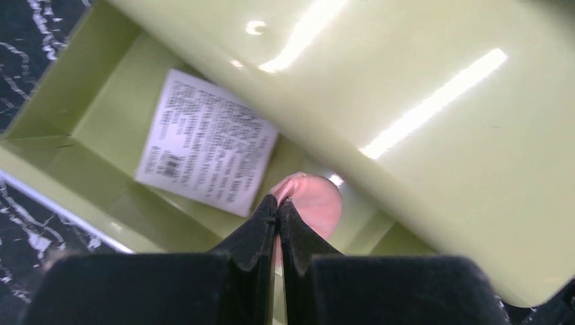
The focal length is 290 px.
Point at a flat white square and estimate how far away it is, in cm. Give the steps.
Position in the image: (207, 142)
Edges: (152, 124), (266, 162)
Span in pixels = sqrt((266 - 152)**2 + (162 - 124)**2) = 120 px
True span ~ 7.8 cm
Depth = focal length * true span / span in pixels = 290 * 7.8 / 120 = 18.9 cm
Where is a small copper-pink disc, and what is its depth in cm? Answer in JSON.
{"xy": [314, 203], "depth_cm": 15.1}
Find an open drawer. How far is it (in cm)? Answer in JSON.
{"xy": [102, 115], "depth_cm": 19.7}
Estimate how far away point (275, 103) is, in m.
0.113
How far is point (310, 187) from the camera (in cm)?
14.9
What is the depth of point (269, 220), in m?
0.106
